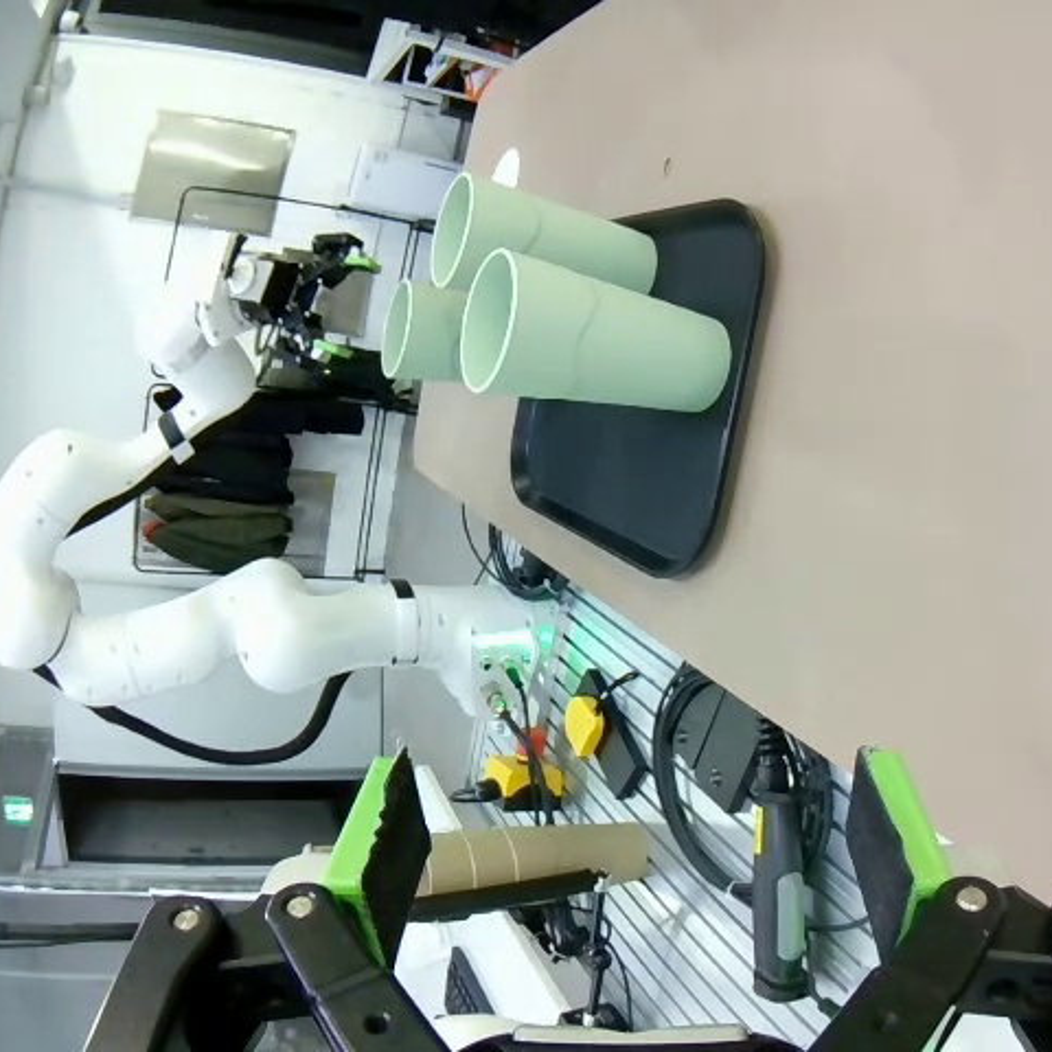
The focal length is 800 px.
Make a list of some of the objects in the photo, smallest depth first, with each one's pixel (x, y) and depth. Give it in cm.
light green cup: [533, 327]; 42.6 cm
light green cup: [476, 218]; 50.7 cm
black handheld tool: [779, 890]; 57.8 cm
black tray: [647, 487]; 59.2 cm
light green cup: [421, 325]; 62.0 cm
cardboard tube: [498, 855]; 73.2 cm
yellow plug: [584, 724]; 87.6 cm

